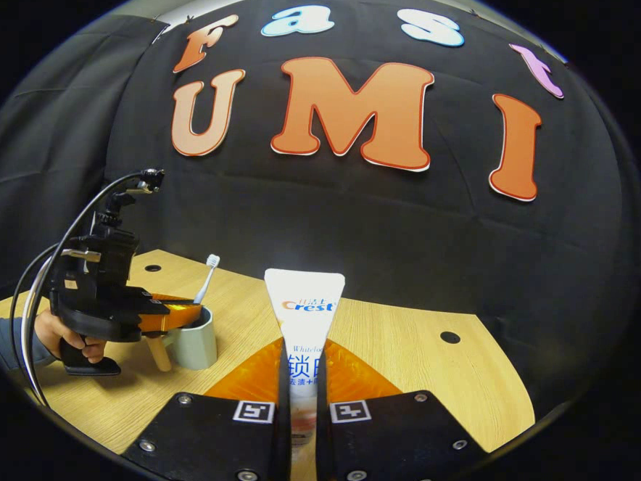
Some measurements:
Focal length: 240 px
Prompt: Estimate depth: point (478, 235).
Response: around 44.8 centimeters

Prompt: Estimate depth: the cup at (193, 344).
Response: around 25.2 centimeters

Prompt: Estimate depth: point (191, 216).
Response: around 67.3 centimeters

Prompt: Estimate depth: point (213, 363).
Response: around 29.0 centimeters

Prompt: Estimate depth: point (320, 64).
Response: around 42.2 centimeters

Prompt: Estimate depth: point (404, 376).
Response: around 31.5 centimeters

